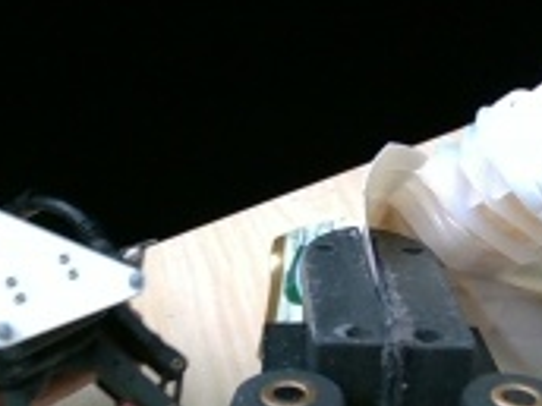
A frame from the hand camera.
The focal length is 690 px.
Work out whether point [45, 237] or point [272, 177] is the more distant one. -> Point [272, 177].
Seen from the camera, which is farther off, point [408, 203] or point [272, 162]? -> Point [272, 162].
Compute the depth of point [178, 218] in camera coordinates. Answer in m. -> 1.187 m.
